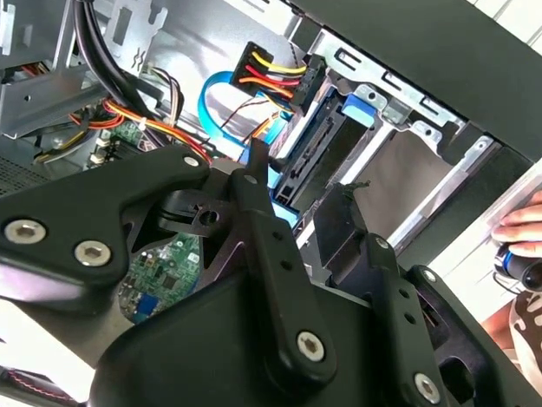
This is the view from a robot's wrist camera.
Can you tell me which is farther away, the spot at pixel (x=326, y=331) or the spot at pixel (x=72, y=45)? Probably the spot at pixel (x=72, y=45).
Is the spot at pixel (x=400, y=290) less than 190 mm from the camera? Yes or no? yes
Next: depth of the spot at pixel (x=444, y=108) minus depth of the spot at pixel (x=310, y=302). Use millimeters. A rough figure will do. Just about 83 mm.
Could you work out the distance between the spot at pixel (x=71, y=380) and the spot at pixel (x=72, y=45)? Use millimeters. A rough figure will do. Looks like 227 mm.
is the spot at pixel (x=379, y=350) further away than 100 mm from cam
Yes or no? no
